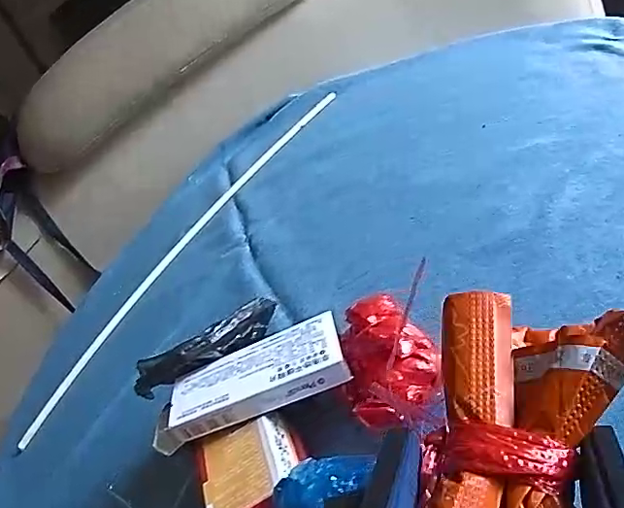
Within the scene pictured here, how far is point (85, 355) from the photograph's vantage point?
62.7 centimetres

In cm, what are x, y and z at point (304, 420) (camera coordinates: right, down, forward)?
(-0.7, 9.9, 35.1)

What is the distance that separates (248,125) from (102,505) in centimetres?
55.5

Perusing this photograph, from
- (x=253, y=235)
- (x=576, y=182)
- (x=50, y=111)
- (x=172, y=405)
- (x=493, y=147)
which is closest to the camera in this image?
(x=172, y=405)

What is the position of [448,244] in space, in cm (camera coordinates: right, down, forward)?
(9.5, -0.7, 40.9)

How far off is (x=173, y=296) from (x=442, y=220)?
29.7 cm

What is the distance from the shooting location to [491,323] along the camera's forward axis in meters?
0.120

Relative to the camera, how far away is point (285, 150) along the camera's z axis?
712mm

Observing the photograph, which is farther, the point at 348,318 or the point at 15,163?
the point at 15,163

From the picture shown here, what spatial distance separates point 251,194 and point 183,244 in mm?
96

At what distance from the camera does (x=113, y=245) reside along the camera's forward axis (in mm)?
870

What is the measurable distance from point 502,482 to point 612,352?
0.112 ft

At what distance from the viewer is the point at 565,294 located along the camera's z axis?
315 millimetres

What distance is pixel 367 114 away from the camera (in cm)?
66.4

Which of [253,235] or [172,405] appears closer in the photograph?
[172,405]

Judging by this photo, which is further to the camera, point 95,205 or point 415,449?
point 95,205

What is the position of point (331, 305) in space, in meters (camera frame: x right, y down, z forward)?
(0.014, 0.037, 0.434)

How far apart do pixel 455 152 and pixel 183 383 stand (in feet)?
0.980

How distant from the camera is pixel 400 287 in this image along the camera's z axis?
40.6cm

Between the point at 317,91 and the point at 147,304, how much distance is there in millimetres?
378

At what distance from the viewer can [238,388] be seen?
318 mm

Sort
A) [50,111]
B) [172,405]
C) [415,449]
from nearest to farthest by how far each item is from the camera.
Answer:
[415,449] → [172,405] → [50,111]

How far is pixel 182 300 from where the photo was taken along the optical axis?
0.580 metres
